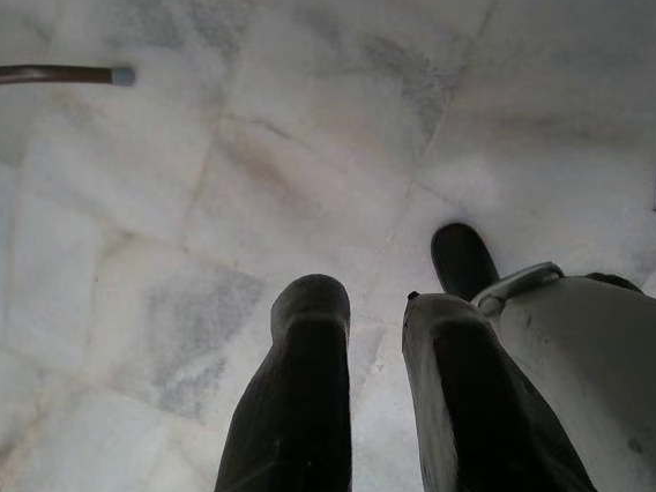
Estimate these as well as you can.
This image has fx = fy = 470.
[request] I want to know how far pixel (79, 10) is from the camera.
(a) 1369 mm
(b) 345 mm
(c) 687 mm
[reply] c
[request] I want to know how far pixel (54, 35) is from the camera.
(a) 374 mm
(b) 698 mm
[reply] b
[request] I want to know how far pixel (502, 133) is from the camera.
(a) 615 mm
(b) 401 mm
[reply] a
